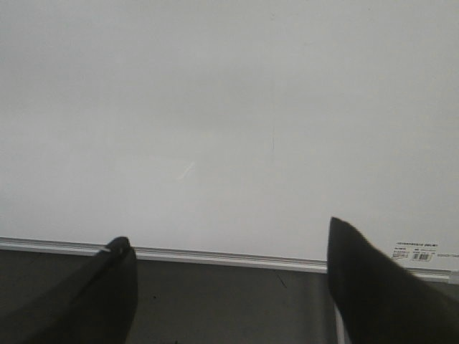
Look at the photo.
Operator: Turning the photo 90 degrees so its left edge becomes the bottom, would the small printed label at (x=417, y=251) be above or below the gripper?
A) above B) below
Robot: A
Operator: From the camera's view, which side of the faint thin near-vertical hairline at (x=273, y=141) faces away from the small printed label at (x=417, y=251), left or right, so a sideways reach there won't hit the small printed label at (x=417, y=251)?
A) left B) right
Robot: A
